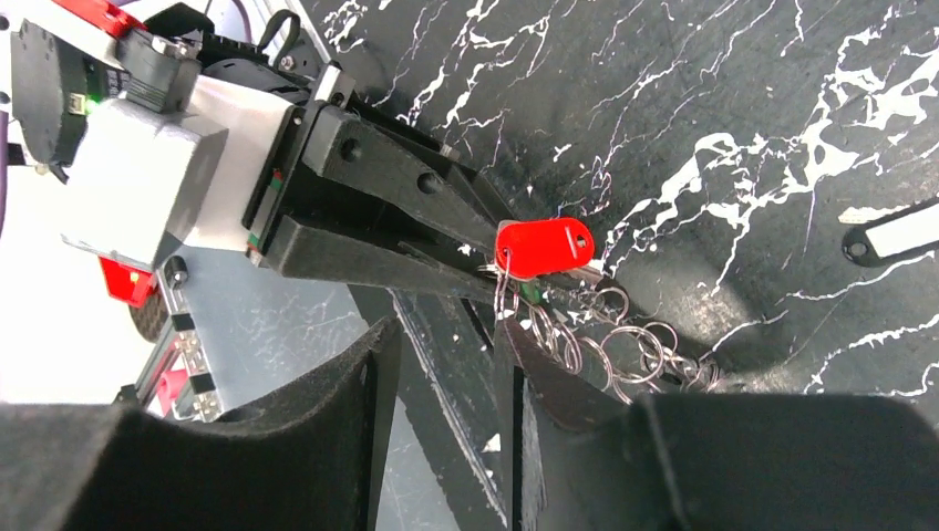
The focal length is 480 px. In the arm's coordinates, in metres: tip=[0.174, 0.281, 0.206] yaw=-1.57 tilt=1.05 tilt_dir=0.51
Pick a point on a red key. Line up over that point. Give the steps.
Red key: pixel (549, 243)
Where the gripper would land: (654, 293)
Gap right in the image ≈ -0.001 m
Gap up in the image ≈ 0.028 m
Image right, in the arm's axes = (cos(yaw), sin(yaw)) = (cos(-1.57), sin(-1.57)) = (0.001, -1.000)
Image up, in the arm's axes = (-sin(yaw), cos(yaw)) = (1.000, 0.001)
Move = gap right · image right + gap up · image up = -0.001 · (0.001, -1.000) + 0.028 · (1.000, 0.001) = (0.028, 0.001) m
Target = tip + move = (0.174, 0.281) + (0.028, 0.001) = (0.202, 0.282) m
Distance to move = √(0.028² + 0.001²) = 0.028 m
Lined up already (within 0.02 m)? 0.028 ≥ 0.02, so no
